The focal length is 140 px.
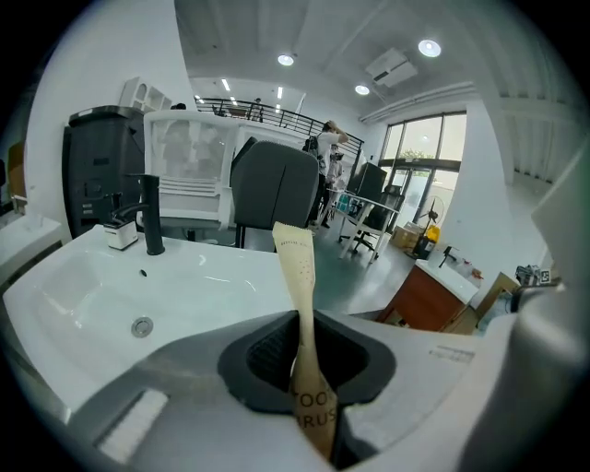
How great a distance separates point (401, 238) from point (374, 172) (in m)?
2.098

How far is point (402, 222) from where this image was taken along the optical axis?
3520mm

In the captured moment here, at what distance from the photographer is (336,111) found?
407.2 cm

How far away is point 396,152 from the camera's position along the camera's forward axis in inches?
141.77

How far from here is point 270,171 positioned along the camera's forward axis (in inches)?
21.03

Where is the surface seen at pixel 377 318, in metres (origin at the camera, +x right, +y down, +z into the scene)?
(0.625, 0.631, 0.917)

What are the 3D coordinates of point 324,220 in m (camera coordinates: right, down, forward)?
(0.490, -0.332, 2.570)

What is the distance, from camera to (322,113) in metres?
4.132

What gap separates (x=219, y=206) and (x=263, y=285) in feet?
1.760

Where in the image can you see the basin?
(89,293)

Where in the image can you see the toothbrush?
(300, 272)

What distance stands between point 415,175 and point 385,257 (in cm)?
320.9

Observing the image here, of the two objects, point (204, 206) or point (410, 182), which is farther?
point (410, 182)

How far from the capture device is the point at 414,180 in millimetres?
3206

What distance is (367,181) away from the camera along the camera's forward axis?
1514 mm

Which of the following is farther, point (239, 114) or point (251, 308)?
point (239, 114)

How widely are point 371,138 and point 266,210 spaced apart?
5.970m

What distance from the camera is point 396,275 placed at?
1.538 metres
